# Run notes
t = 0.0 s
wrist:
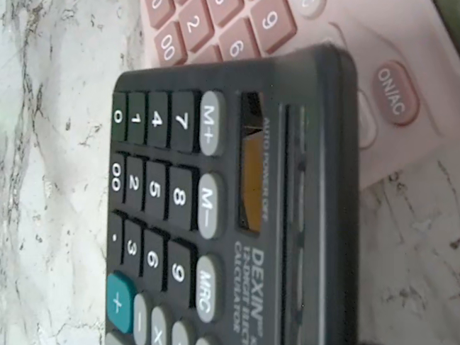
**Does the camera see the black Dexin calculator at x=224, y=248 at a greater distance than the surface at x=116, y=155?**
no

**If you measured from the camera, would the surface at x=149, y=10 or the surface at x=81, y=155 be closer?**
the surface at x=149, y=10

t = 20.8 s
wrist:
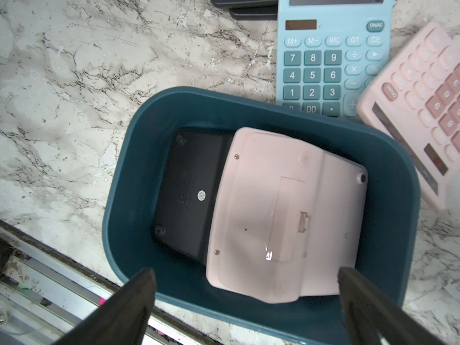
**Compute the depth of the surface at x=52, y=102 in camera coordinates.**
26 cm

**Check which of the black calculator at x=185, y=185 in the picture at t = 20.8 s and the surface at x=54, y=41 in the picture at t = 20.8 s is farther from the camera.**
the surface at x=54, y=41 in the picture at t = 20.8 s

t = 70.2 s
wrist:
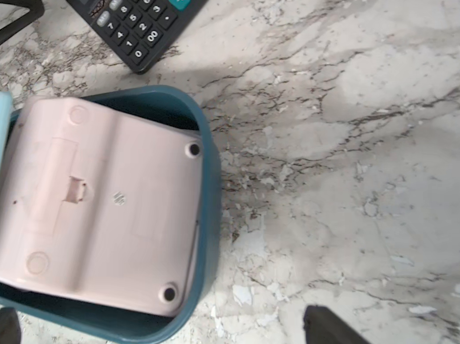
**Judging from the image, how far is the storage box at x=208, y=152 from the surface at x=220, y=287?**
11 cm

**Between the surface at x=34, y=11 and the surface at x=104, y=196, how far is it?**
24 cm

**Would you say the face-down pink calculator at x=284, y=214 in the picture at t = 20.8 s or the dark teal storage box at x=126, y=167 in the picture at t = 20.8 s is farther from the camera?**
the dark teal storage box

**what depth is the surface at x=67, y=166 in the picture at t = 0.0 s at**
26 cm

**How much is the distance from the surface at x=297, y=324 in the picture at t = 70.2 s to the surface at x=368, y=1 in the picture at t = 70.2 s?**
23 cm

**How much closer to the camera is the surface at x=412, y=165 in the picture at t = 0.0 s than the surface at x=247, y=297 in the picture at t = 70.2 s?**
9 cm

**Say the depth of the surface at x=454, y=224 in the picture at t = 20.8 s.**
19 cm

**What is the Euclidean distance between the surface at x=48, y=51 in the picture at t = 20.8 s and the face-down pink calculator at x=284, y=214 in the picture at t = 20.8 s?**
35 cm

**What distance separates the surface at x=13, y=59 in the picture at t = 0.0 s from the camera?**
30 cm

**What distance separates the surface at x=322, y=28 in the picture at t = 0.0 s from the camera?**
14 cm

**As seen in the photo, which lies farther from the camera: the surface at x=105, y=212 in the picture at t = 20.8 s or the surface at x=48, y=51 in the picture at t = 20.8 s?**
the surface at x=48, y=51 in the picture at t = 20.8 s

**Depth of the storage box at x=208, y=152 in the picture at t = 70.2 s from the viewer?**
19 cm

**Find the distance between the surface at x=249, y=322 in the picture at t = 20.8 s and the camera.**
15 cm

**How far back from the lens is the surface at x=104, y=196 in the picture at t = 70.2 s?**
18 cm

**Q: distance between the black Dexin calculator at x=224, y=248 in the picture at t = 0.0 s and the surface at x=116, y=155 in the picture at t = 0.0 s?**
8 cm

